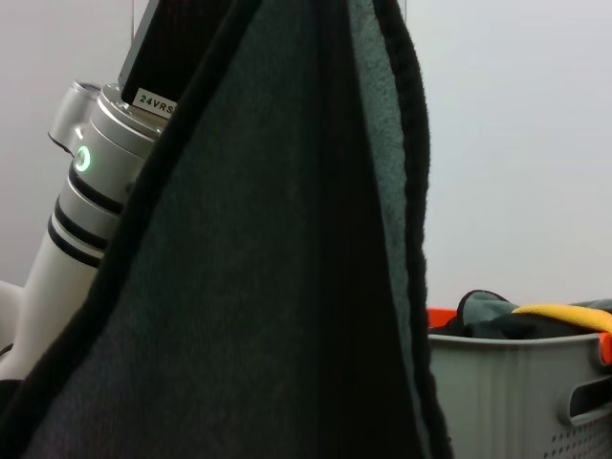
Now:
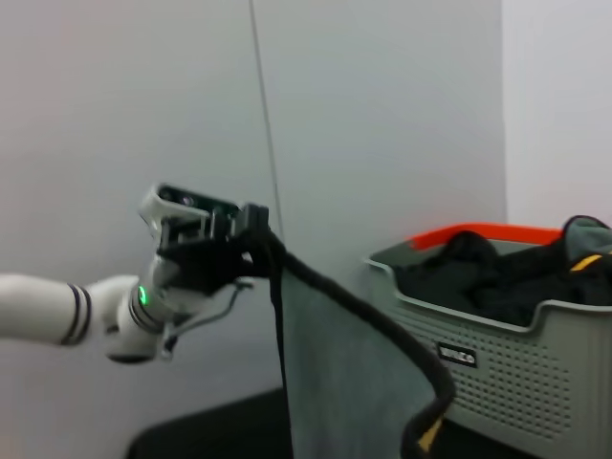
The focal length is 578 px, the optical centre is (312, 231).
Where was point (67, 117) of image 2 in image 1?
out of view
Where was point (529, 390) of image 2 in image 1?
out of view
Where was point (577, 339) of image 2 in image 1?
[463, 389]
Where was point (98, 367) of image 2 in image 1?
out of view
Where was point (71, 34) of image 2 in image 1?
out of view
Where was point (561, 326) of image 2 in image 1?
[444, 370]
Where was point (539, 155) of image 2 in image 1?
[438, 237]
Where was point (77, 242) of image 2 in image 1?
out of view
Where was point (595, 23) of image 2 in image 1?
[492, 94]
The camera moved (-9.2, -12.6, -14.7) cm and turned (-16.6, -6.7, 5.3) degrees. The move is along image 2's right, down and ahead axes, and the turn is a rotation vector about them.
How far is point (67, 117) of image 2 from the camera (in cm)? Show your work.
Match in image 1: out of view, so can't triangulate
Depth by eye: about 71.2 cm
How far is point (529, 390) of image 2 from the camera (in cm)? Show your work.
Match in image 1: out of view, so can't triangulate
Depth by eye: about 62.0 cm
